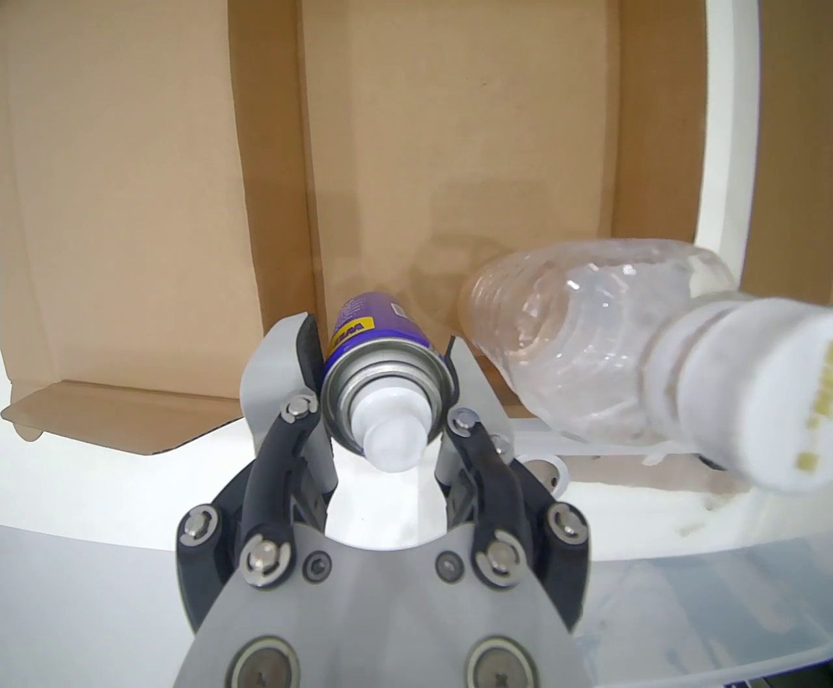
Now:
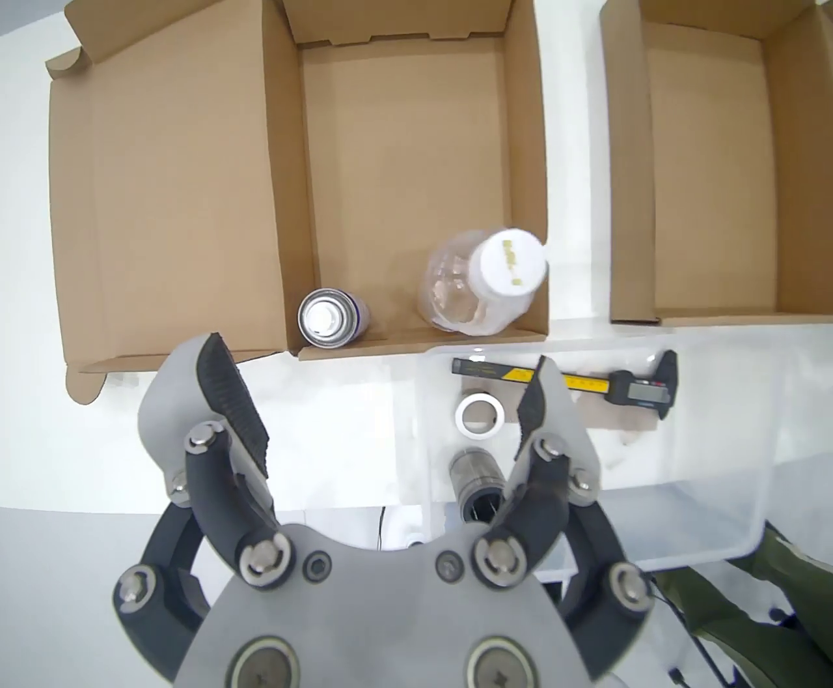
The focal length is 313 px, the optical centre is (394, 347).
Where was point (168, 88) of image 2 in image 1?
out of view
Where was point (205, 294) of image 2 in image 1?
[157, 311]
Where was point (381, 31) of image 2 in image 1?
out of view
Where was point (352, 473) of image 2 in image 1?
[363, 525]
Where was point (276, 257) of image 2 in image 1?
[254, 263]
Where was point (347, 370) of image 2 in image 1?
hidden
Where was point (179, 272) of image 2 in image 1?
[121, 277]
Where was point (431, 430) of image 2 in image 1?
hidden
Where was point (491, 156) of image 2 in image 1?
[591, 102]
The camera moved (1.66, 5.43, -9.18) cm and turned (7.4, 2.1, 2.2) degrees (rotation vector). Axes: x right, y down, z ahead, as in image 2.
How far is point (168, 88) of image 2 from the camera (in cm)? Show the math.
Same point in image 1: out of view, so can't triangulate
Depth ≈ 25.5 cm
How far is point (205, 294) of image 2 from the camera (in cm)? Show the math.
Same point in image 1: (157, 311)
Lens distortion: small
With the camera's turn undone = (157, 311) rotated by (-7.4, -2.1, -2.2) degrees = (139, 361)
Parallax in y = 361 - 294 = 67 px
Pixels from centre = 361 - 347 = 14 px
Depth = (focal length · move down - pixels from centre · move ahead) / parallax = (313 · 5.43 - 14 · (-9.18)) / 67 = (1699.59 - (-128.52)) / 67 = 1828.11 / 67 = 27.3 cm
